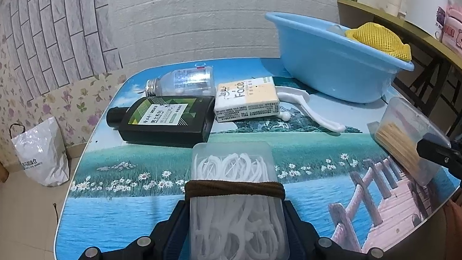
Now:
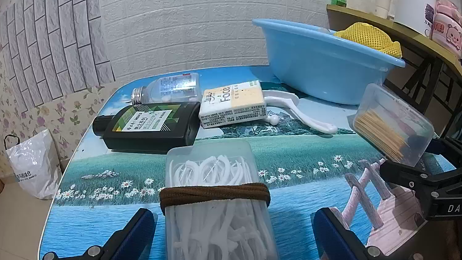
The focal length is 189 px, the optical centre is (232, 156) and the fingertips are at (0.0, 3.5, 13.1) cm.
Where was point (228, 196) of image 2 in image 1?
[250, 192]
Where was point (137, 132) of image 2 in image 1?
[154, 126]
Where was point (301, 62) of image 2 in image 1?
[313, 60]
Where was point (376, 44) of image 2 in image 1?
[386, 46]
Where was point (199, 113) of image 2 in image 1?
[214, 107]
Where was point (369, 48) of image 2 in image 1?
[380, 52]
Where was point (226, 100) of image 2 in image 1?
[241, 96]
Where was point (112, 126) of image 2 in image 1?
[127, 118]
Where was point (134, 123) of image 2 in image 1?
[150, 116]
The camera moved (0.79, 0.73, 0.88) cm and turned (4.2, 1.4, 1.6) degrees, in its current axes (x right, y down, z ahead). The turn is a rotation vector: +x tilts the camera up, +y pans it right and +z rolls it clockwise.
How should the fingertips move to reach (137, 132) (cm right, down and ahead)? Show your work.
Match in image 1: (154, 126)
Lens distortion: too large to triangulate
Depth by eye ≈ 14.7 cm
Right of the camera ≈ -8.2 cm
Down from the camera ≈ -2.0 cm
From the fingertips = (right, down, depth) − fingertips = (-8.2, -2.0, 14.7) − (0.0, 3.5, 13.1) = (-8.2, -5.5, 1.6) cm
Between the fingers? no
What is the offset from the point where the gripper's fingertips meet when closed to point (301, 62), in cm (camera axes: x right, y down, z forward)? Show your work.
Match in image 1: (313, 60)
Lens distortion: too large to triangulate
Depth by eye ≈ 20.2 cm
Right of the camera ≈ 8.5 cm
Down from the camera ≈ -11.5 cm
From the fingertips = (right, down, depth) − fingertips = (8.5, -11.5, 20.2) − (0.0, 3.5, 13.1) = (8.5, -15.0, 7.1) cm
Between the fingers? no
